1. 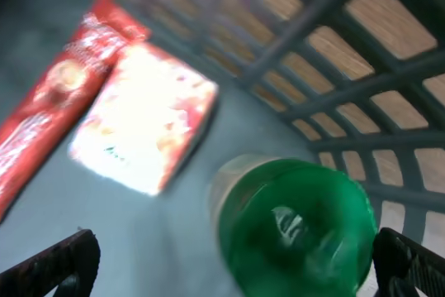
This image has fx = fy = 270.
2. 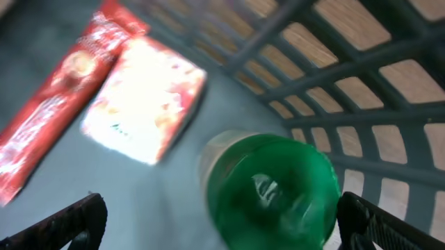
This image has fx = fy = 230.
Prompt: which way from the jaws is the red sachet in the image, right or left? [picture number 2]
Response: left

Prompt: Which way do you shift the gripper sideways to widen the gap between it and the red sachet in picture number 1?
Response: right

